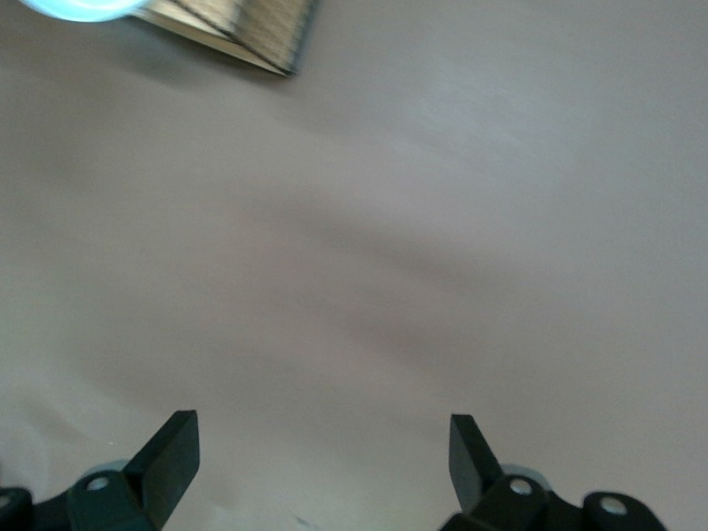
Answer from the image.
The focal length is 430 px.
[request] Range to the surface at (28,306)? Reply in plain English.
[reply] Depth: 64.3 cm.
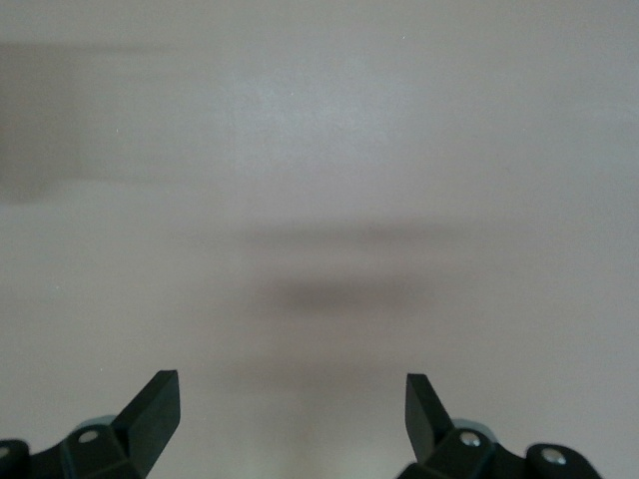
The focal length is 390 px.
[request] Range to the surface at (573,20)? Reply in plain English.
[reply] Depth: 48.5 cm.
